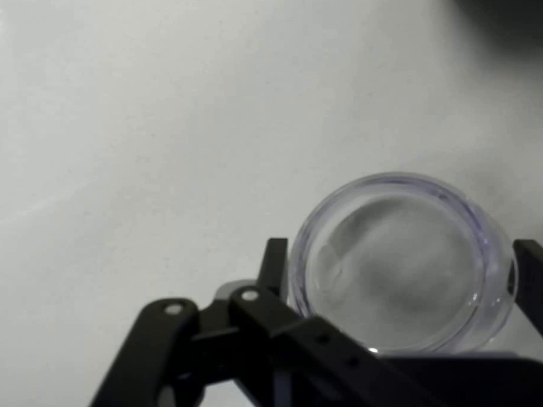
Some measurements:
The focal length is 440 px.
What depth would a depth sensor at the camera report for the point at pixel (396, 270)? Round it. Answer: 19 centimetres.
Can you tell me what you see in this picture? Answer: A clear, round plastic object is between the black fingers of your gripper, above a plain pale surface.
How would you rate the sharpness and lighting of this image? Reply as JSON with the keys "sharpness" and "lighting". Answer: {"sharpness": "somewhat soft", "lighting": "dim and greyish"}
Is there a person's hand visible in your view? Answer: No, there is no hand in view.
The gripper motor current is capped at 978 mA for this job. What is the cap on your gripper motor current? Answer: 978 mA
